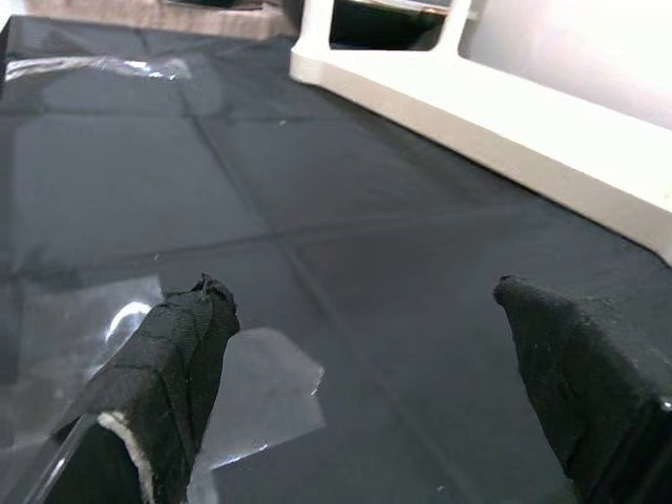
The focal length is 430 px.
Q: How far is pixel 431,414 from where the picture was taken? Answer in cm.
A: 17.0
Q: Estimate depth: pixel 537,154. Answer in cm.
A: 39.6
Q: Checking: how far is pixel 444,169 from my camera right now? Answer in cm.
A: 38.9
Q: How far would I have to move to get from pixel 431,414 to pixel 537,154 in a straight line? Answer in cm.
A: 31.1
